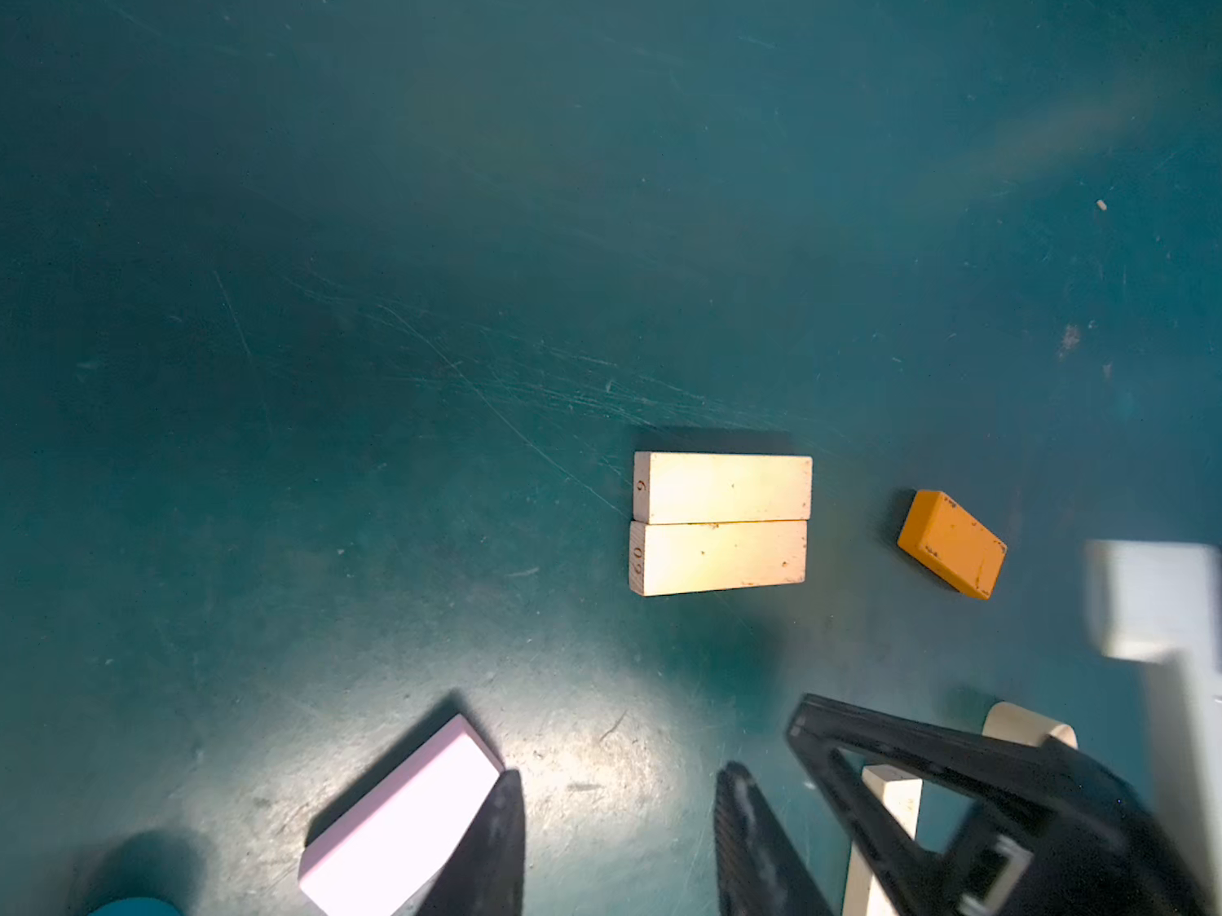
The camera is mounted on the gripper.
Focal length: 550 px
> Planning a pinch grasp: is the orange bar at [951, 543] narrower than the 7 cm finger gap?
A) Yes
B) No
A
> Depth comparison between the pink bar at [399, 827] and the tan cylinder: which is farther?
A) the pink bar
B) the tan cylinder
B
